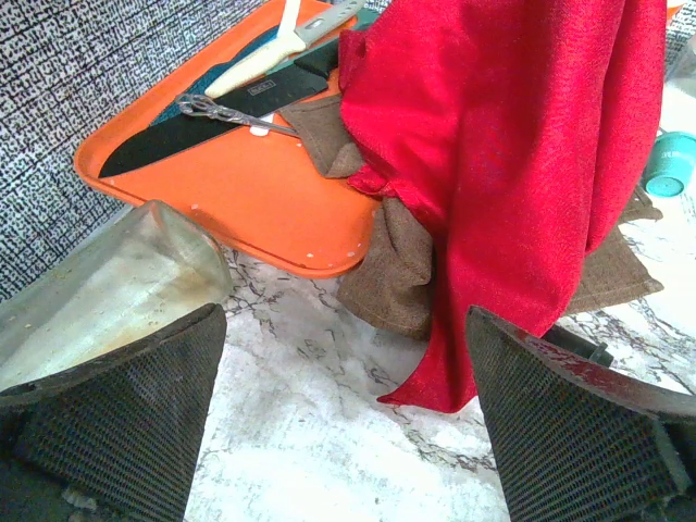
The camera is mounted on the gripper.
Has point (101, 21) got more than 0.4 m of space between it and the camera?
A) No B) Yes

A) No

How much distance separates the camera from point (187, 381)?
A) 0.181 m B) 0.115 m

B) 0.115 m

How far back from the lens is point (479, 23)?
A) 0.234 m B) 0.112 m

A) 0.234 m

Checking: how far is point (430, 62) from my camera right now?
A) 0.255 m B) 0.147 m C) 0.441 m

A) 0.255 m

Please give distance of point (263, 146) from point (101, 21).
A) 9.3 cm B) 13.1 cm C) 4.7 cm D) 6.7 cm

B) 13.1 cm

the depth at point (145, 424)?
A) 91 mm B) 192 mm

A) 91 mm

